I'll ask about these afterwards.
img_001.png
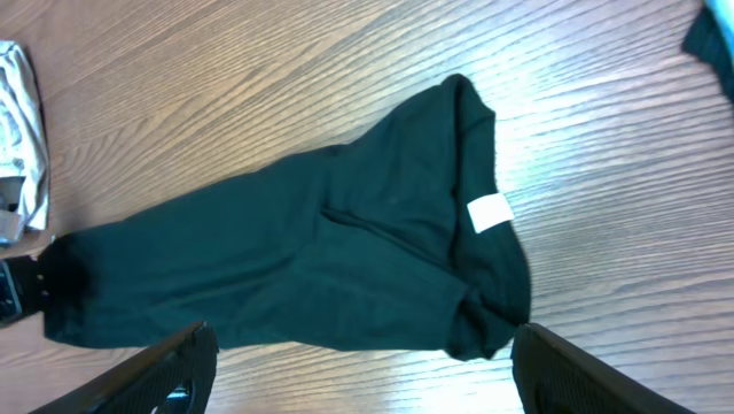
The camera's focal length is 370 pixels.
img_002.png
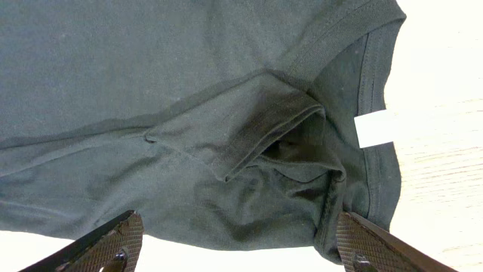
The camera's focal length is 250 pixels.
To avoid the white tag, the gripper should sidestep left.
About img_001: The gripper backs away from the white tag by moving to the left.
